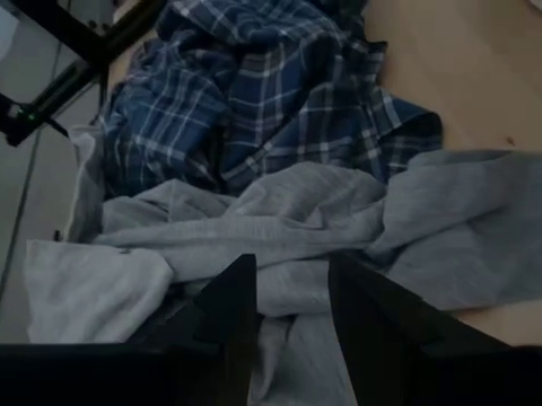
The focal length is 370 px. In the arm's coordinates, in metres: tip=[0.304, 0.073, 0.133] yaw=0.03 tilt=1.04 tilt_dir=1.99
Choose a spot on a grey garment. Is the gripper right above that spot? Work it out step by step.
Grey garment: at (323, 226)
Where the gripper would land: (411, 346)
Error right in the picture ~ -0.020 m
Error up in the picture ~ 0.056 m
Picture right, in the arm's axes = (cos(yaw), sin(yaw)) = (cos(0.03), sin(0.03)) = (1.000, 0.030)
Picture up, in the arm's axes = (-sin(yaw), cos(yaw)) = (-0.030, 1.000)
Move = error right * picture right + error up * picture up = -0.020 * (1.000, 0.030) + 0.056 * (-0.030, 1.000) = (-0.022, 0.055) m
Goal = tip + move = (0.304, 0.073) + (-0.022, 0.055) = (0.282, 0.128) m
Length of the move = sqrt((-0.022)**2 + 0.055**2) = 0.059 m
Lined up (within 0.02 m)? 0.059 >= 0.02, so no
